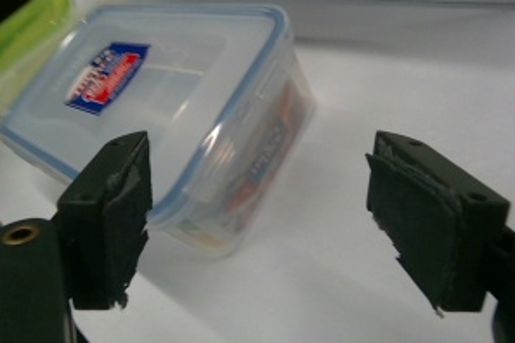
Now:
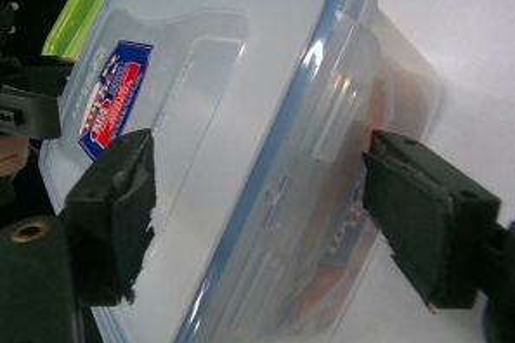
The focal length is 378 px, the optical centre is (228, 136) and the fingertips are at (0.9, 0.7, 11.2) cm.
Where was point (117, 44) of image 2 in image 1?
[110, 43]
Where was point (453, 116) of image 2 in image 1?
[319, 119]
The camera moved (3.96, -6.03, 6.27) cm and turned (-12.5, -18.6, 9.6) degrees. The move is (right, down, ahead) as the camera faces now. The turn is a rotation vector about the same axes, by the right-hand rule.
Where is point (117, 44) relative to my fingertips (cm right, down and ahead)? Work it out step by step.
In image 1: (110, 43)
Lens distortion: small
Corrected for the turn = (110, 43) rotated by (12.5, 18.6, -9.6) degrees = (211, -31)
Shift in x = 211 - 117 = 94 px
Pixels from centre = 211 - 228 = -17 px
Depth = (focal length * move right - pixels from centre * move ahead) / shift = (378 * 3.96 - (-17) * 6.27) / 94 = (1496.88 - (-106.59)) / 94 = 1603.47 / 94 = 17.1 cm
Right of the camera = (x - centre x) * depth / focal length = (117 - 228) * 17.1 / 378 = -5.0 cm
Down from the camera = (y - centre y) * depth / focal length = (44 - 136) * 17.1 / 378 = -4.2 cm
From the fingertips = (right, down, depth) - fingertips = (-5.0, -4.2, 17.1) - (0.9, 0.7, 11.2) = (-5.9, -4.9, 5.9) cm
Between the fingers? no
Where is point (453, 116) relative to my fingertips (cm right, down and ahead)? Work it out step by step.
In image 1: (319, 119)
Lens distortion: small
Corrected for the turn = (319, 119) rotated by (12.5, 18.6, -9.6) degrees = (460, -5)
Shift in y = -5 - 116 = -121 px
Pixels from centre = -5 - 136 = -141 px
Depth = (focal length * move down - pixels from centre * move ahead) / shift = (378 * (-6.03) - (-141) * 6.27) / (-121) = (-2279.34 - (-884.07)) / (-121) = -1395.27 / (-121) = 11.5 cm
Right of the camera = (x - centre x) * depth / focal length = (453 - 228) * 11.5 / 378 = 6.8 cm
Down from the camera = (y - centre y) * depth / focal length = (116 - 136) * 11.5 / 378 = -0.6 cm
From the fingertips = (right, down, depth) - fingertips = (6.8, -0.6, 11.5) - (0.9, 0.7, 11.2) = (5.9, -1.3, 0.3) cm
Between the fingers? no
